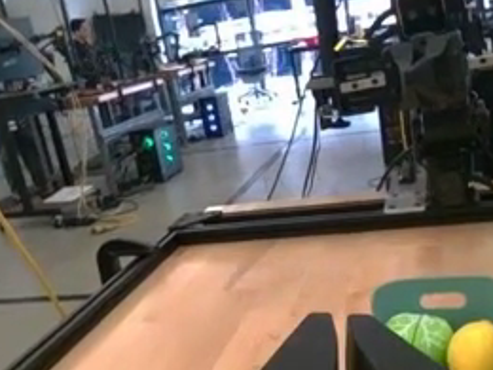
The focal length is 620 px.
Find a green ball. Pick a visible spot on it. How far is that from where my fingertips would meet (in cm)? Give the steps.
Where the fingertips would meet: pixel (344, 346), depth ≈ 11.0 cm
Green ball: pixel (423, 329), depth ≈ 43.7 cm
Ahead = object depth − fingertip depth = 43.7 − 11.0 = 32.7 cm
Right of the fingertips ≈ 8.7 cm
Down from the fingertips ≈ 4.5 cm
Total distance = √(ahead² + right² + down²) = √(32.7² + 8.7² + 4.5²) = 34.1 cm
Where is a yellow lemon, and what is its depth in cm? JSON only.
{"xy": [482, 350], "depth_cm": 40.5}
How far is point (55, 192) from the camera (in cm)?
496.6
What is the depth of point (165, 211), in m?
4.051
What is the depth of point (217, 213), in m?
0.911
